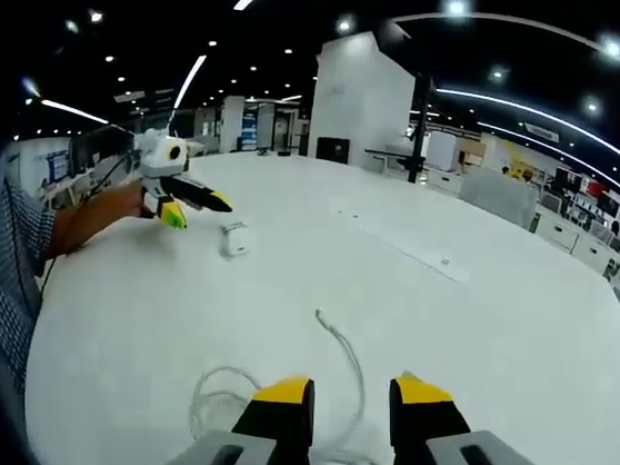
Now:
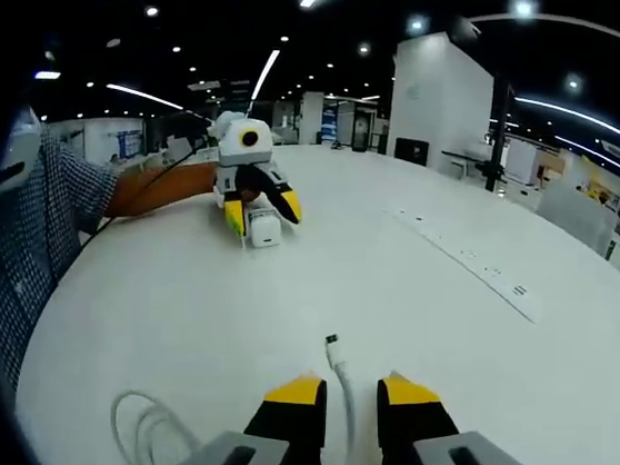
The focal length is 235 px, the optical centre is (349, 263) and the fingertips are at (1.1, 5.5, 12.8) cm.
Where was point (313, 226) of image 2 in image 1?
[257, 233]
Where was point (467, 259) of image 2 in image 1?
[405, 247]
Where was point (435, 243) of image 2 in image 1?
[373, 235]
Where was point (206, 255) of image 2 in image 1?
[158, 274]
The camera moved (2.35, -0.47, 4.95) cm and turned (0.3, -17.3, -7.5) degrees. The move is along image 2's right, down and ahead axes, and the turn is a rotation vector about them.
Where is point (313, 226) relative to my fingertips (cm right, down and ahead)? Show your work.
Same point in image 1: (257, 233)
Lens distortion: too large to triangulate
Depth ≈ 32.5 cm
Right of the camera = (x - centre x) · depth / focal length = (313 - 349) · 32.5 / 235 = -5.0 cm
Down from the camera = (y - centre y) · depth / focal length = (226 - 263) · 32.5 / 235 = -5.1 cm
From the fingertips = (right, down, depth) - fingertips = (-5.0, -5.1, 32.5) - (1.1, 5.5, 12.8) = (-6.1, -10.6, 19.7) cm
Between the fingers? no
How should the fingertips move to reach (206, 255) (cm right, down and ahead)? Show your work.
Same point in image 1: (158, 274)
Lens distortion: too large to triangulate
Depth ≈ 23.8 cm
Right of the camera ≈ -16.8 cm
Down from the camera ≈ -0.9 cm
From the fingertips = (right, down, depth) - fingertips = (-16.8, -0.9, 23.8) - (1.1, 5.5, 12.8) = (-17.9, -6.4, 11.0) cm
Between the fingers? no
